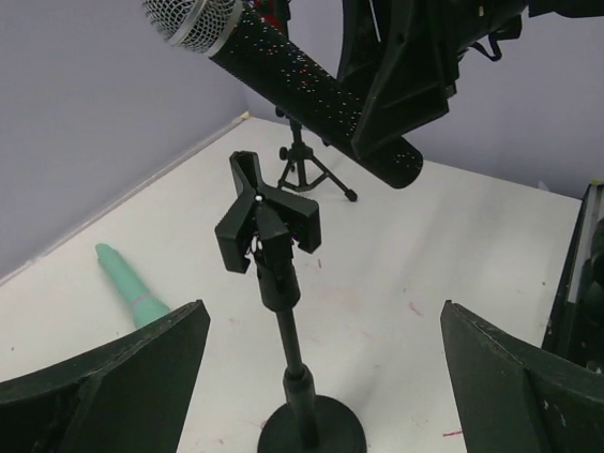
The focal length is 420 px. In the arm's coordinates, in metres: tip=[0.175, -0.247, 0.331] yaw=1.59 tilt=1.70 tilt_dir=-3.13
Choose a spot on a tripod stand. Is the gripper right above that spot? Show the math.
Tripod stand: at (313, 443)
Going straight down, the gripper lands: below the picture
Error right in the picture ≈ -0.035 m
Error up in the picture ≈ 0.082 m
Picture right, in the arm's axes = (cos(yaw), sin(yaw)) = (cos(1.59), sin(1.59)) = (-0.019, 1.000)
Picture up, in the arm's axes = (-sin(yaw), cos(yaw)) = (-1.000, -0.019)
Move = error right × picture right + error up × picture up = -0.035 × (-0.019, 1.000) + 0.082 × (-1.000, -0.019) = (-0.081, -0.037) m
Target = tip + move = (0.175, -0.247) + (-0.081, -0.037) = (0.094, -0.284) m
Distance to move = √((-0.081)² + (-0.037)²) = 0.089 m
Lined up (within 0.02 m)? 0.089 ≥ 0.02, so no
